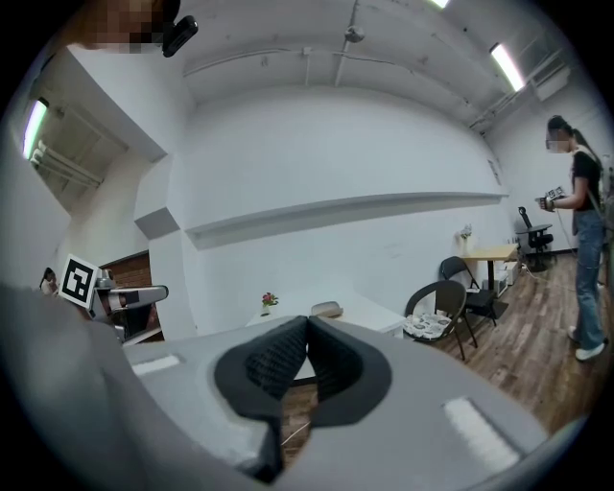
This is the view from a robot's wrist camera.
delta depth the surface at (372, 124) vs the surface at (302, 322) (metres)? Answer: 1.062
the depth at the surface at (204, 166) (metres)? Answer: 0.990
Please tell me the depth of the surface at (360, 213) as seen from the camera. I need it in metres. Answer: 1.198
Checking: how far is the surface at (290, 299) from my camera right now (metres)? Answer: 1.079
